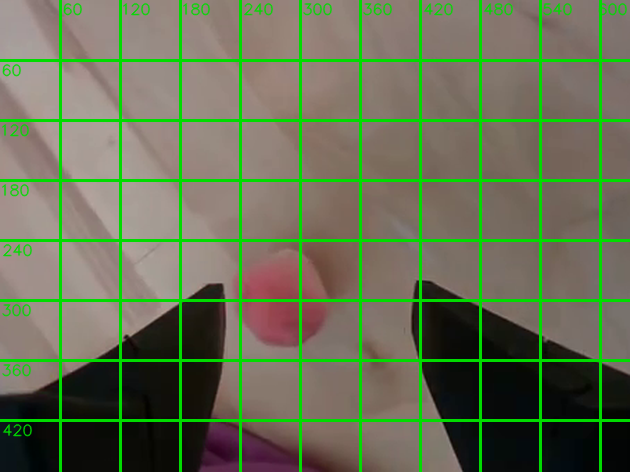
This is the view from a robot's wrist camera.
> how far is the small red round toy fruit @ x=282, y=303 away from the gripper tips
Approx. 21 mm
